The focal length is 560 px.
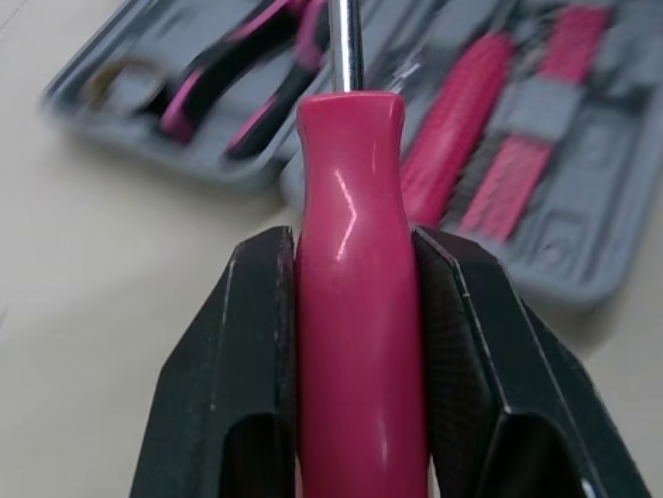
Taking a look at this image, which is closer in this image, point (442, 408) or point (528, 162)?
point (442, 408)

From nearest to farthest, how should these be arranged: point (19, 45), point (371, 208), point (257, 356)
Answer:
point (257, 356) < point (371, 208) < point (19, 45)

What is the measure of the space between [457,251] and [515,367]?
23 mm

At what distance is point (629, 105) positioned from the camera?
216 mm

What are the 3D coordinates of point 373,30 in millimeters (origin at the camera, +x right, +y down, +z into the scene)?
(19, -100, 256)

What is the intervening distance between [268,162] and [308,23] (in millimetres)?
81

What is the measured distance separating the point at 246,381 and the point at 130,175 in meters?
0.200

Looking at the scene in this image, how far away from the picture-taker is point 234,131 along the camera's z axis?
0.763ft

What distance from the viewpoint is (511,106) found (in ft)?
0.710

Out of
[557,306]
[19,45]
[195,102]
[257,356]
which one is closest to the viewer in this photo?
[257,356]

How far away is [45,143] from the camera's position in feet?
0.843

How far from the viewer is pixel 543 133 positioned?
20.1 centimetres

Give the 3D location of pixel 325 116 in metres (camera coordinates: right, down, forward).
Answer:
(-0.001, -0.023, 0.098)

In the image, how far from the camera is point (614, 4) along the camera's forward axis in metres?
0.254

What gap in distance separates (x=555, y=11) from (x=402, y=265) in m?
0.218

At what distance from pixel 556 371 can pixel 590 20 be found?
0.757ft

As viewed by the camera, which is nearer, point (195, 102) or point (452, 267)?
point (452, 267)

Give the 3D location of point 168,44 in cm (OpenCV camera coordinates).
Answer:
(-8.2, -10.2, 27.7)

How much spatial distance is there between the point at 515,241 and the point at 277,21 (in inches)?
5.79

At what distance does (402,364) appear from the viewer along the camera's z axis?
0.255ft

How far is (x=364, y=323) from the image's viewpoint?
0.079 m

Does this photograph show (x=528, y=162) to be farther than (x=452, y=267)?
Yes

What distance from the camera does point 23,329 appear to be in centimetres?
20.0
